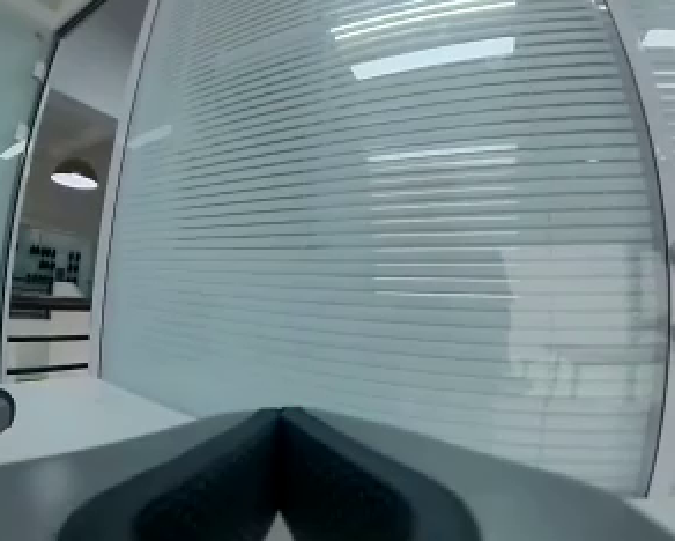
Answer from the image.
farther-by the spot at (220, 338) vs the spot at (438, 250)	13 cm
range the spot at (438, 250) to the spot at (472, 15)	38 cm
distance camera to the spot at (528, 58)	44 cm
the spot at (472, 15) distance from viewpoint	47 cm
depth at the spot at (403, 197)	50 cm
